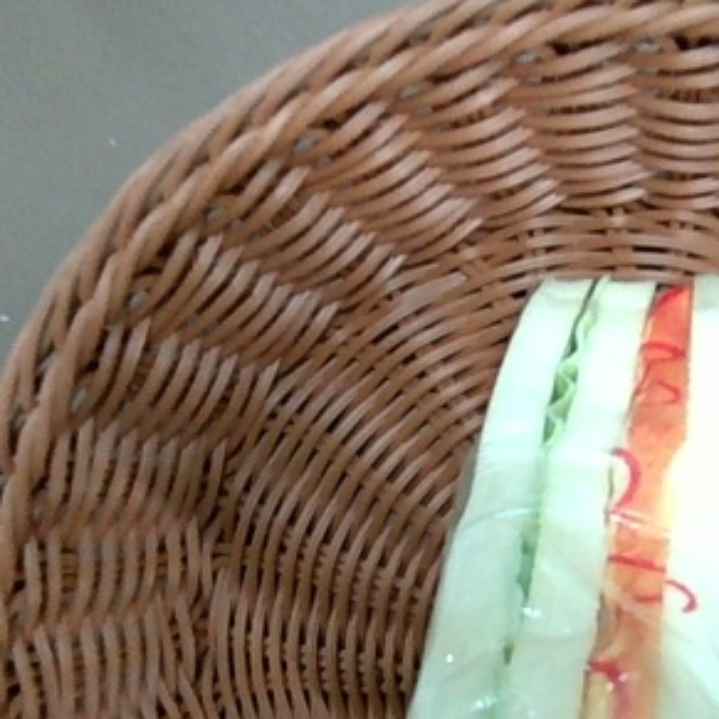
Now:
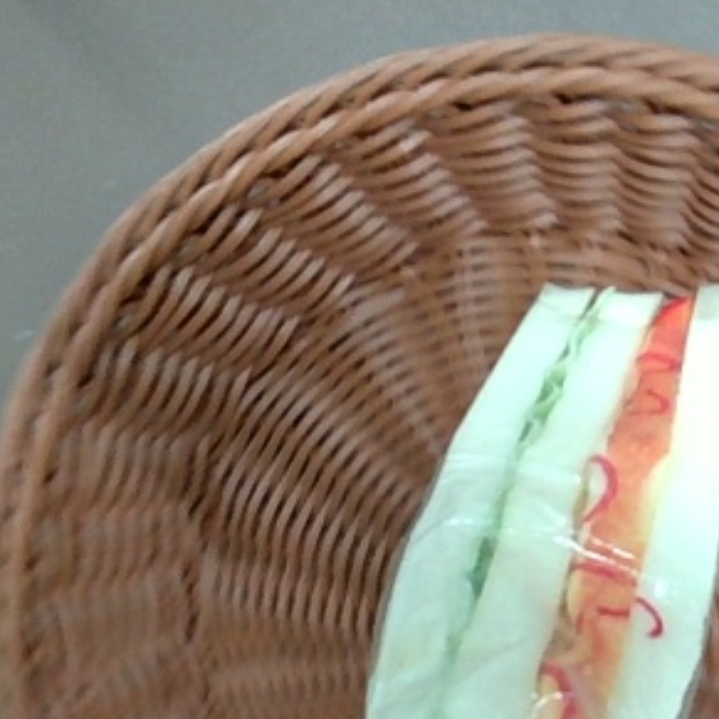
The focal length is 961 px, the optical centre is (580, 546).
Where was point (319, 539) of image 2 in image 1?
[357, 566]
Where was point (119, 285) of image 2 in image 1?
[134, 253]
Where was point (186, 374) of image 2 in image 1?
[205, 366]
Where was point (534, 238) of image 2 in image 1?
[619, 217]
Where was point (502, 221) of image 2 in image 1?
[584, 195]
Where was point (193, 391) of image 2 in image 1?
[213, 388]
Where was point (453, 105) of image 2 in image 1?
[549, 47]
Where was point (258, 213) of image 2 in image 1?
[303, 174]
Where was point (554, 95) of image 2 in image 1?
[672, 39]
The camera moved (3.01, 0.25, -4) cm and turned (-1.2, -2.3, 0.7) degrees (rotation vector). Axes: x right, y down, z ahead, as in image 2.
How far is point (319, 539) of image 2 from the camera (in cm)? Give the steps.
In image 1: (357, 566)
Lens distortion: small
With the camera's turn undone = (357, 566) rotated by (1.2, 2.3, -0.7) degrees = (397, 548)
Shift in x = 397 − 319 = 78 px
Pixels from centre = 397 − 580 = -183 px
Depth = (focal length × move right − pixels from centre × move ahead) / shift = (961 × 3.01 − (-183) × (-4)) / 78 = (2892.61 − 732) / 78 = 2160.61 / 78 = 27.7 cm
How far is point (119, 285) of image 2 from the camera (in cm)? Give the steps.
In image 1: (134, 253)
Lens distortion: small
With the camera's turn undone = (134, 253) rotated by (1.2, 2.3, -0.7) degrees = (174, 241)
Shift in x = 174 − 119 = 55 px
Pixels from centre = 174 − 580 = -406 px
Depth = (focal length × move right − pixels from centre × move ahead) / shift = (961 × 3.01 − (-406) × (-4)) / 55 = (2892.61 − 1624) / 55 = 1268.61 / 55 = 23.1 cm
